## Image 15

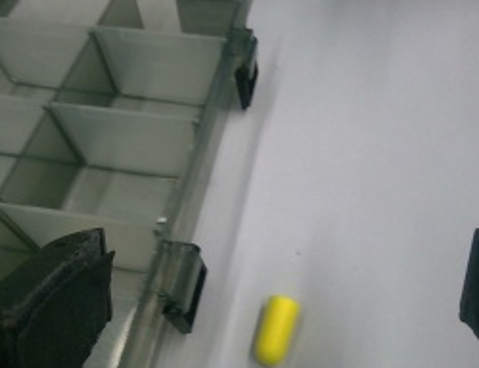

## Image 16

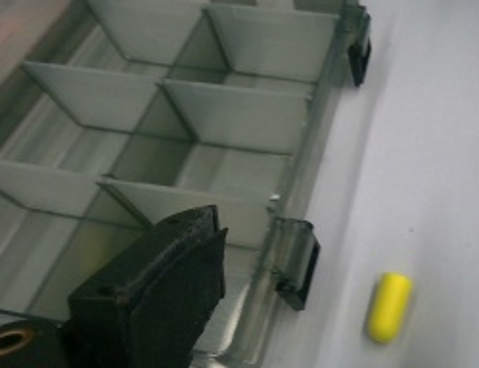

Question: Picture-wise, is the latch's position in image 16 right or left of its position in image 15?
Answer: Right.

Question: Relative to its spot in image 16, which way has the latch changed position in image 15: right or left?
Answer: Left.

